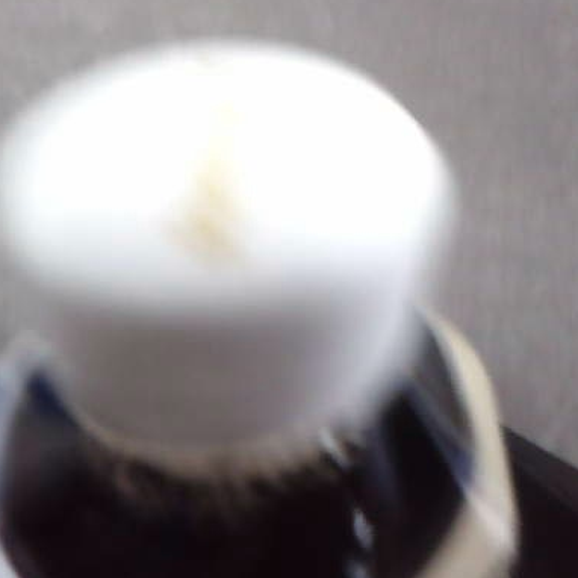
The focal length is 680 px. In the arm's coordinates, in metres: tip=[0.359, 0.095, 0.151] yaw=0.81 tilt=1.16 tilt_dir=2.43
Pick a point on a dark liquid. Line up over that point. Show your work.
Dark liquid: pixel (161, 565)
Where the gripper would land: (251, 451)
Error right in the picture ≈ -0.005 m
Error up in the picture ≈ -0.038 m
Picture right, in the arm's axes = (cos(yaw), sin(yaw)) = (cos(0.81), sin(0.81)) = (0.689, 0.724)
Picture up, in the arm's axes = (-sin(yaw), cos(yaw)) = (-0.724, 0.689)
Move = error right * picture right + error up * picture up = -0.005 * (0.689, 0.724) + (-0.038) * (-0.724, 0.689) = (0.024, -0.030) m
Goal = tip + move = (0.359, 0.095) + (0.024, -0.030) = (0.383, 0.065) m
Length of the move = sqrt(0.024^2 + (-0.030)^2) = 0.038 m
Lined up before moving (within 0.02 m)? 0.038 >= 0.02, so no
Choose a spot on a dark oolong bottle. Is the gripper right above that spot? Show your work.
Dark oolong bottle: pixel (235, 447)
Where the gripper would land: (251, 451)
Error right in the picture ≈ 0.002 m
Error up in the picture ≈ -0.026 m
Picture right, in the arm's axes = (cos(yaw), sin(yaw)) = (cos(0.81), sin(0.81)) = (0.689, 0.724)
Picture up, in the arm's axes = (-sin(yaw), cos(yaw)) = (-0.724, 0.689)
Move = error right * picture right + error up * picture up = 0.002 * (0.689, 0.724) + (-0.026) * (-0.724, 0.689) = (0.020, -0.016) m
Goal = tip + move = (0.359, 0.095) + (0.020, -0.016) = (0.379, 0.079) m
Length of the move = sqrt(0.020^2 + (-0.016)^2) = 0.026 m
Lined up (within 0.02 m)? 0.026 >= 0.02, so no
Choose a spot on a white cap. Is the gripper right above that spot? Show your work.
White cap: pixel (224, 212)
Where the gripper would land: (251, 451)
Error right in the picture ≈ -0.008 m
Error up in the picture ≈ 0.077 m
Picture right, in the arm's axes = (cos(yaw), sin(yaw)) = (cos(0.81), sin(0.81)) = (0.689, 0.724)
Picture up, in the arm's axes = (-sin(yaw), cos(yaw)) = (-0.724, 0.689)
Move = error right * picture right + error up * picture up = -0.008 * (0.689, 0.724) + 0.077 * (-0.724, 0.689) = (-0.061, 0.047) m
Goal = tip + move = (0.359, 0.095) + (-0.061, 0.047) = (0.298, 0.142) m
Length of the move = sqrt((-0.061)^2 + 0.047^2) = 0.077 m
Lined up (within 0.02 m)? 0.077 >= 0.02, so no
